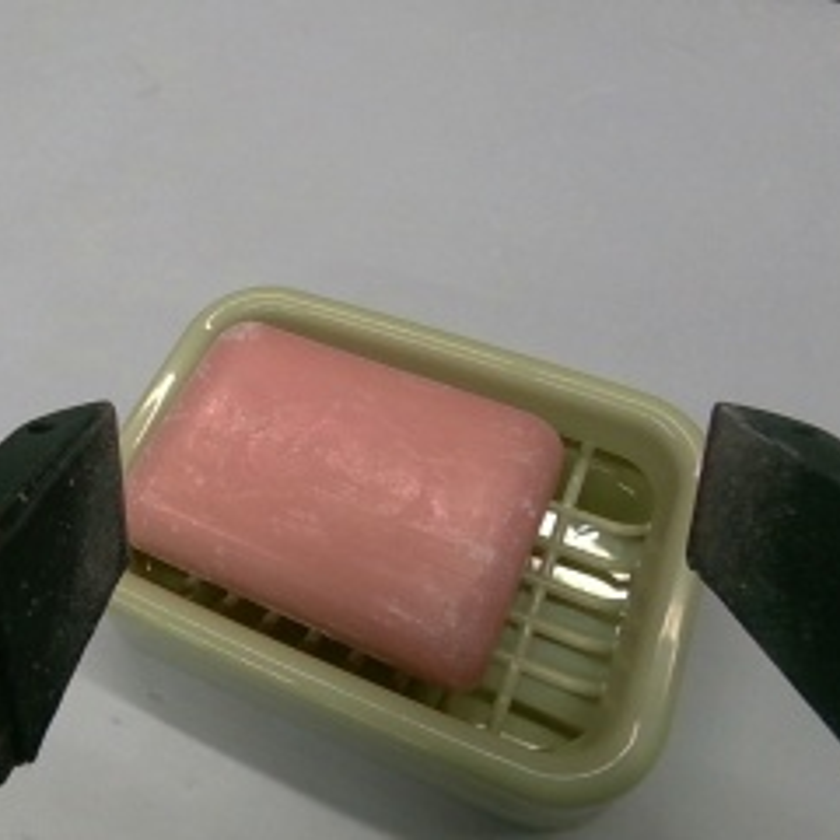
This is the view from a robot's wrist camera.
in this photo, which way does the soap dish @ [540, 743] have to slide to end up at the pink soap @ [337, 484]: right or left?
=> left
Does the pink soap @ [337, 484] stay within the width that fits between gripper fingers opened to 4 centimeters? Yes or no?
=> no
For the pink soap @ [337, 484] to reach the soap dish @ [540, 743], which vertical direction in the image does it need to move?
=> down
